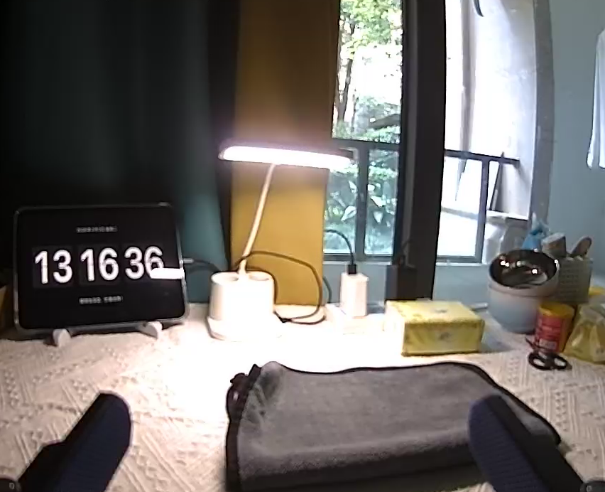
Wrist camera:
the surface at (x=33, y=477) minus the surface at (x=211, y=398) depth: -355 mm
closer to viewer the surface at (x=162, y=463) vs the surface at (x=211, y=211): the surface at (x=162, y=463)
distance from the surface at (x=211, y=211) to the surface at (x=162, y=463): 410 mm
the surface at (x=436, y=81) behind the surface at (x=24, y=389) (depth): 393 mm
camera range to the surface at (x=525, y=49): 2238 mm
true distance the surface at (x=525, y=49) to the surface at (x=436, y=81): 2056 mm
